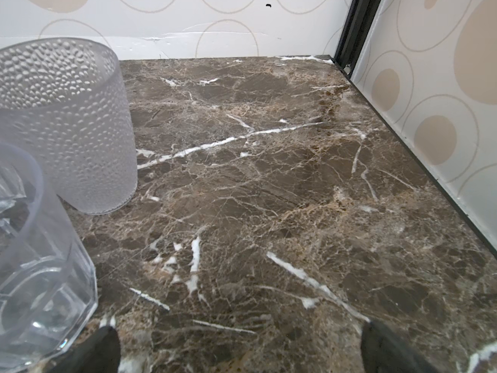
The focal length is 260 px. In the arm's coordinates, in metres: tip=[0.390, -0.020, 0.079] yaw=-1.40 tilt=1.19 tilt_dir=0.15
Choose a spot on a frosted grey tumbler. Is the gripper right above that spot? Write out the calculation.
Frosted grey tumbler: pixel (45, 87)
Spot straight below the gripper: (233, 371)
Gap right in the image ≈ -0.129 m
Gap up in the image ≈ 0.139 m
Image right, in the arm's axes = (cos(yaw), sin(yaw)) = (cos(-1.40), sin(-1.40)) = (0.170, -0.985)
Image up, in the arm's axes = (-sin(yaw), cos(yaw)) = (0.985, 0.170)
Move = gap right · image right + gap up · image up = -0.129 · (0.170, -0.985) + 0.139 · (0.985, 0.170) = (0.115, 0.151) m
New position = tip + move = (0.390, -0.020) + (0.115, 0.151) = (0.505, 0.131) m
Length of the move = √(0.115² + 0.151²) = 0.190 m
Lined up (within 0.02 m)? 0.190 ≥ 0.02, so no
